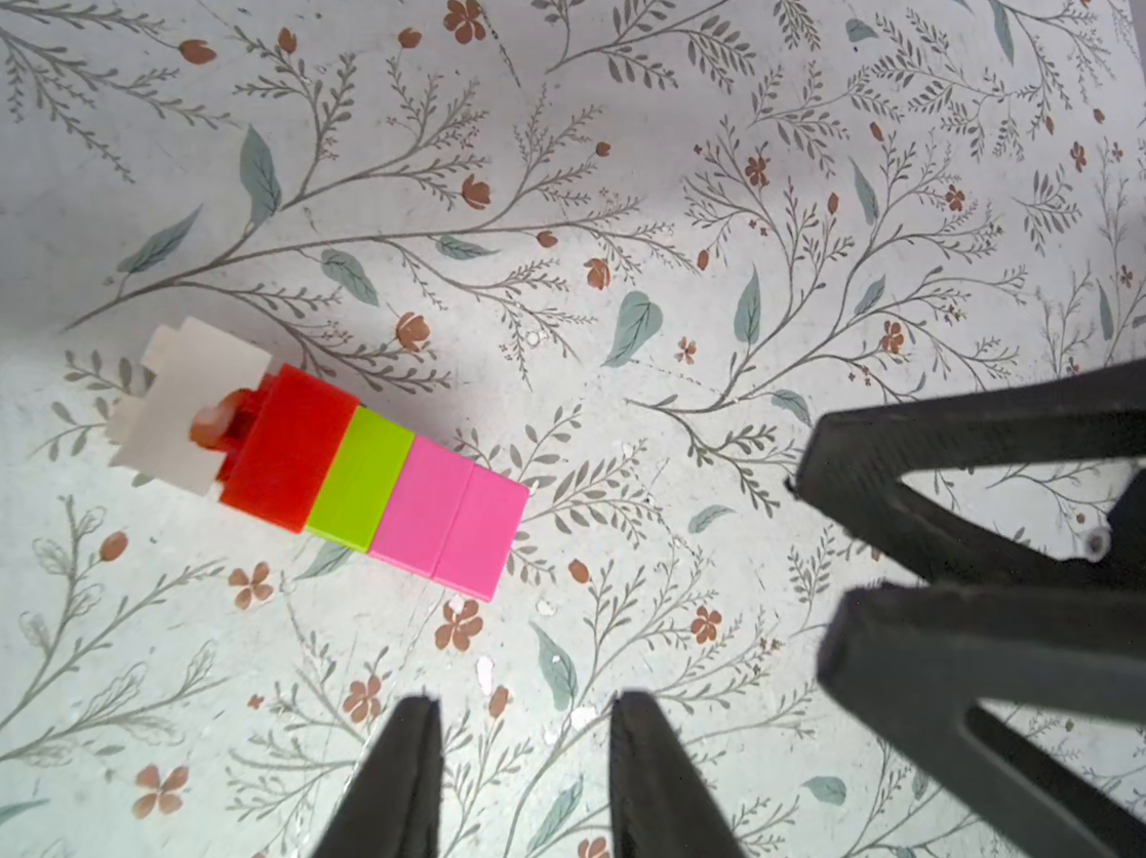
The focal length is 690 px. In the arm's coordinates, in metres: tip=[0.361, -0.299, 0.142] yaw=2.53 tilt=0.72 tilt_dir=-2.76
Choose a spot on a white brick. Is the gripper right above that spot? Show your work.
White brick: at (187, 413)
Going straight down, the gripper lands at: (356, 561)
Gap right in the picture ≈ -0.047 m
Gap up in the picture ≈ 0.043 m
Picture right, in the arm's axes = (cos(yaw), sin(yaw)) = (cos(2.53), sin(2.53)) = (-0.819, 0.574)
Picture up, in the arm's axes = (-sin(yaw), cos(yaw)) = (-0.574, -0.819)
Move = gap right × picture right + gap up × picture up = -0.047 × (-0.819, 0.574) + 0.043 × (-0.574, -0.819) = (0.014, -0.062) m
Goal = tip + move = (0.361, -0.299) + (0.014, -0.062) = (0.375, -0.361) m
Distance to move = √(0.014² + (-0.062)²) = 0.064 m
Lined up (within 0.02 m)? 0.064 ≥ 0.02, so no
